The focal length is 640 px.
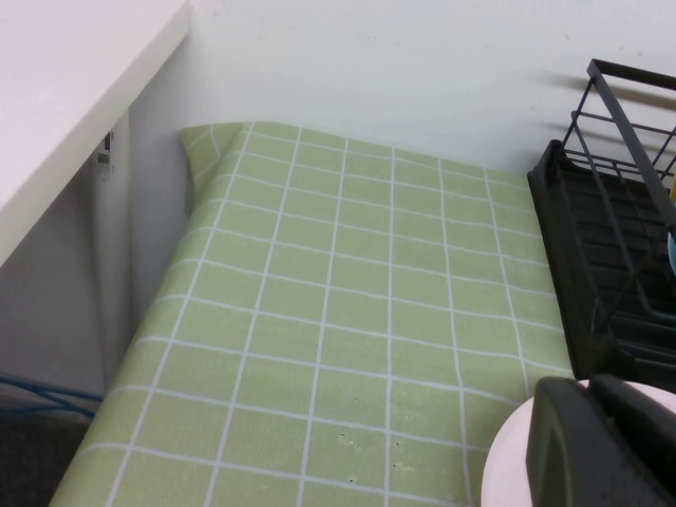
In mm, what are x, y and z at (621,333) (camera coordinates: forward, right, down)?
(463, 207, 52)

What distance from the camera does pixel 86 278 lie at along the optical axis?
897 mm

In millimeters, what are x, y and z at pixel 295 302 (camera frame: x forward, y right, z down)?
(472, -29, 30)

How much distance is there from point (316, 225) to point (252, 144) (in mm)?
138

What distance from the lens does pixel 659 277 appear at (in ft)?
1.768

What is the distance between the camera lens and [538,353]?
0.476 m

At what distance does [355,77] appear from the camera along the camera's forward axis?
0.675 m

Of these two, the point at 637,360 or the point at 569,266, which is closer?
the point at 637,360

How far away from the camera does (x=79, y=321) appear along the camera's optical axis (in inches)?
37.70

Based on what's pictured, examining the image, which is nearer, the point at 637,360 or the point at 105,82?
the point at 637,360

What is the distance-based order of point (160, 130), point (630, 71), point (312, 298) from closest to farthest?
point (312, 298)
point (630, 71)
point (160, 130)

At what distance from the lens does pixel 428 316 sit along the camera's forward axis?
0.486 m

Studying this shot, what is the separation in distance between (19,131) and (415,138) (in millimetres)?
405

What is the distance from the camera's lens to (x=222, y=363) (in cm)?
41.7

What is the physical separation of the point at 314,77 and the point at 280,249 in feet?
0.827

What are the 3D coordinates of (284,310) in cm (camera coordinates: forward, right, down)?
(46.4, -3.6, 3.5)

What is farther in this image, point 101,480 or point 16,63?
point 16,63

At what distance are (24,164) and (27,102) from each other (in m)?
0.088

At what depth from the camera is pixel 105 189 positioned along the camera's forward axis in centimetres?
75.9

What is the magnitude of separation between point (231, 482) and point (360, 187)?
330mm

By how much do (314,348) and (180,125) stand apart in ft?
1.336

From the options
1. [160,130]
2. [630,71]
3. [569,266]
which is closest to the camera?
[569,266]

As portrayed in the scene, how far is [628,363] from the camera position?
1.445 feet
